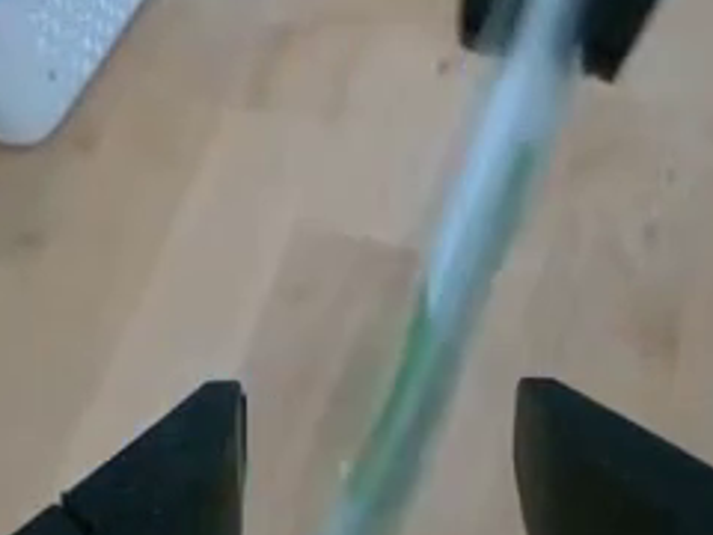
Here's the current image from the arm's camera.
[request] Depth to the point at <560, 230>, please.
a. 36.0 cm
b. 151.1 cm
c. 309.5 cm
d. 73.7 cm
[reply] a. 36.0 cm
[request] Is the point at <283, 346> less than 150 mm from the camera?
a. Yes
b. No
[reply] b. No
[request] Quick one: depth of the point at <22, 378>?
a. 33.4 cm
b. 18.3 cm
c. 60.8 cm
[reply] a. 33.4 cm
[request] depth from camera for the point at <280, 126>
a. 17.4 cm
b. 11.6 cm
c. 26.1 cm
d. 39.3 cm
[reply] d. 39.3 cm
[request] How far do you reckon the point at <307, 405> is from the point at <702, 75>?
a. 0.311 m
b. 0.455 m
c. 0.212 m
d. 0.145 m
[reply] c. 0.212 m
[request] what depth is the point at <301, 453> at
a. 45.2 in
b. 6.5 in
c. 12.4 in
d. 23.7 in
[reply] c. 12.4 in
